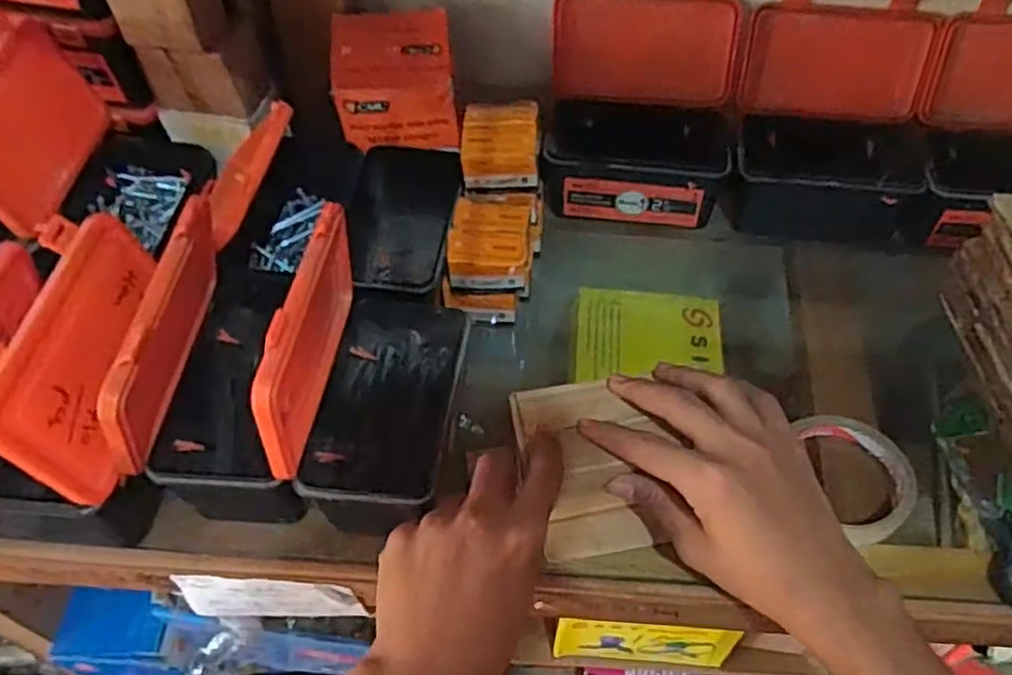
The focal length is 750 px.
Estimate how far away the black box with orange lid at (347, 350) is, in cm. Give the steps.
Opposite edges: (347, 220), (273, 478)
True size ≈ 15.2 cm
Apparent size = sqrt((347 - 273)^2 + (478 - 220)^2) = 268 px
Distance from the camera = focal length * true size / apparent size = 750 * 15.2 / 268 = 42.5 cm
